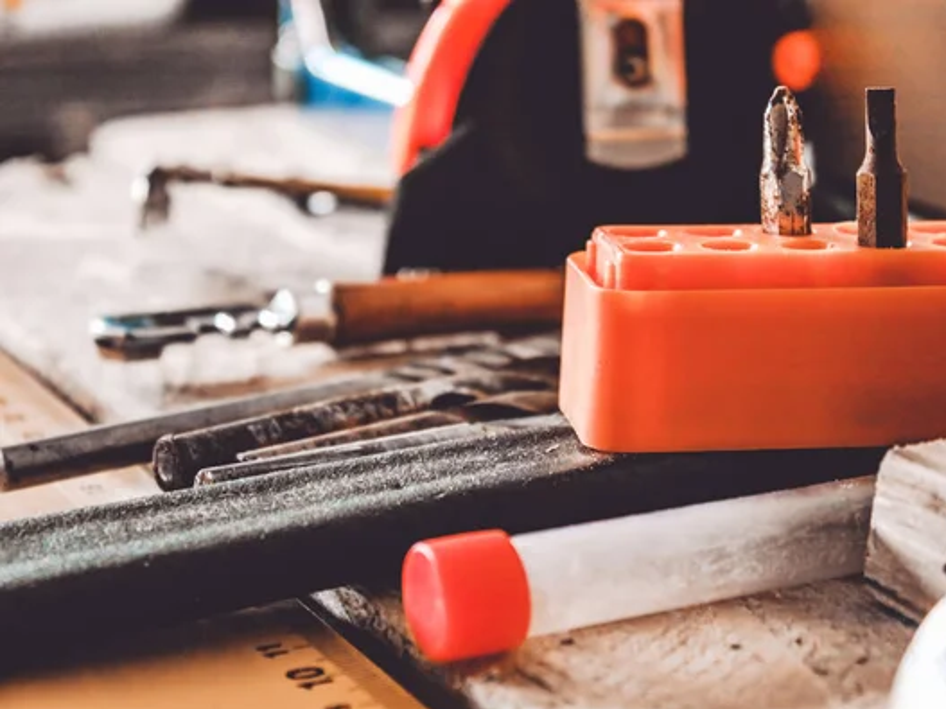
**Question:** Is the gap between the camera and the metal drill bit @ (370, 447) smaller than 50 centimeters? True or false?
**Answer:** true

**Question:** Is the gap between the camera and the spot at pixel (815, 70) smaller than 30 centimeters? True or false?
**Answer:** false

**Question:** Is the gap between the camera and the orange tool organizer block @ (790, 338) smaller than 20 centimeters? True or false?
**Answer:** false

